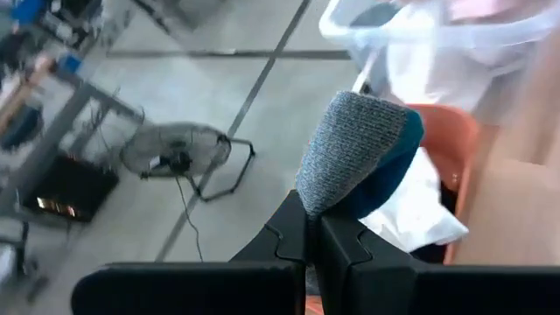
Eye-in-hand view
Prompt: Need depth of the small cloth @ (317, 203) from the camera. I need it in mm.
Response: approx. 87 millimetres

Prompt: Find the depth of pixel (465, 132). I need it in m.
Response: approx. 0.24 metres

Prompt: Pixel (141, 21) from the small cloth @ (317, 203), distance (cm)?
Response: approx. 460 centimetres

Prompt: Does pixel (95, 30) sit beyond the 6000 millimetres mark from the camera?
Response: no

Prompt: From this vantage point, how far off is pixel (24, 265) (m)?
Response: approx. 2.56 metres

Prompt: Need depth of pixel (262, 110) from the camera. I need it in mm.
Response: approx. 1827 millimetres

